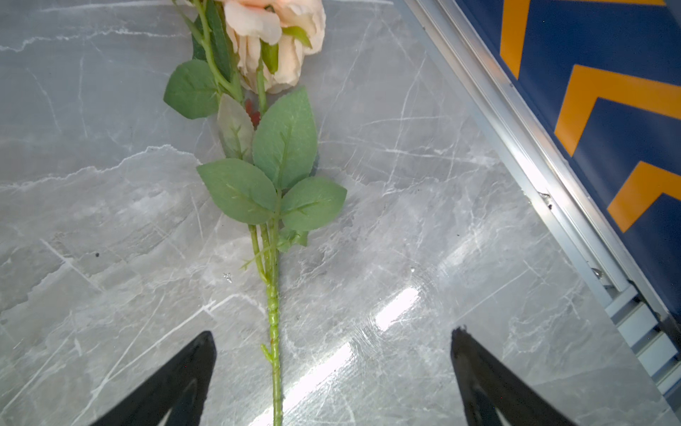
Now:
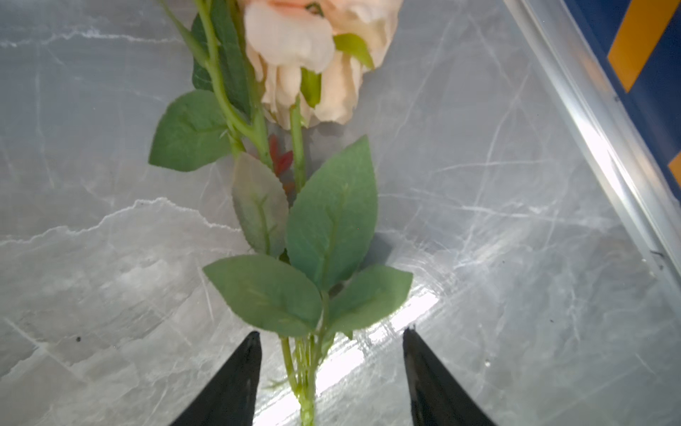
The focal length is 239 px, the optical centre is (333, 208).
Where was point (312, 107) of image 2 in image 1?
[272, 73]
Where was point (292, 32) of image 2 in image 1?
[253, 19]
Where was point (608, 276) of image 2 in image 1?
[496, 200]
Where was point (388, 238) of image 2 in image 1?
[333, 173]
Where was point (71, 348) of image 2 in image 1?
[91, 262]
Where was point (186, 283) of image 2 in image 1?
[183, 209]
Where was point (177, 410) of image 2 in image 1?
[172, 313]
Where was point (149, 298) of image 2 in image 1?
[154, 220]
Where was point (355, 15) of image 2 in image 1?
[291, 9]
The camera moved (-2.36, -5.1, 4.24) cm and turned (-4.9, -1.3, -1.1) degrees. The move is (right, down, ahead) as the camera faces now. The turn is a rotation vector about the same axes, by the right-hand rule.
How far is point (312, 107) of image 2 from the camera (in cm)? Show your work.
Same point in image 1: (272, 73)
Lens distortion: small, but non-square pixels can throw off triangulation
Depth ≈ 9.2 cm
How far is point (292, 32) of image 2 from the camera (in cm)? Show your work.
Same point in image 1: (253, 19)
Lens distortion: small, but non-square pixels can throw off triangulation
Depth ≈ 7.2 cm
